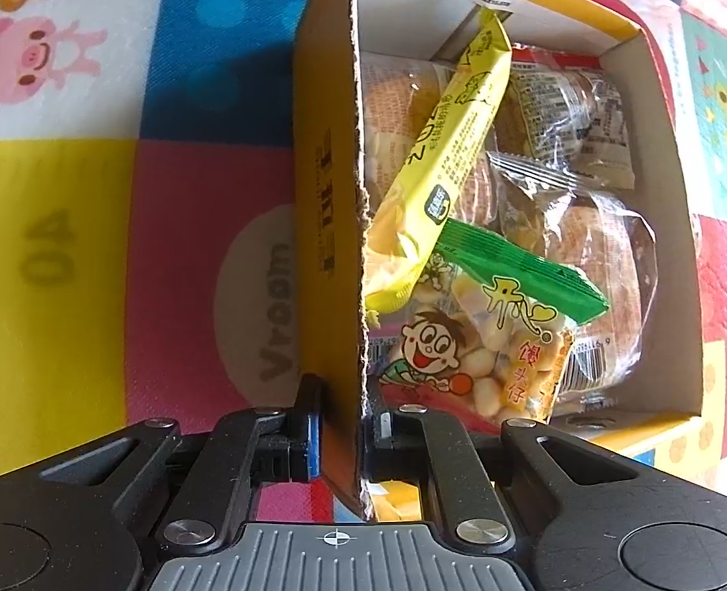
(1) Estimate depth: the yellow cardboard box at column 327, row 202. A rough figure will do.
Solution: About 142mm
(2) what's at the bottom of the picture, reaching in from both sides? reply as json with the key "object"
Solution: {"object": "black gripper jaws"}
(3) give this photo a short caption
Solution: gripper grasping the side of a snack box
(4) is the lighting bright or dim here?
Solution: bright, with some shadow on the left
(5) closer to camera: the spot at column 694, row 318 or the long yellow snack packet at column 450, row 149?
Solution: The long yellow snack packet at column 450, row 149
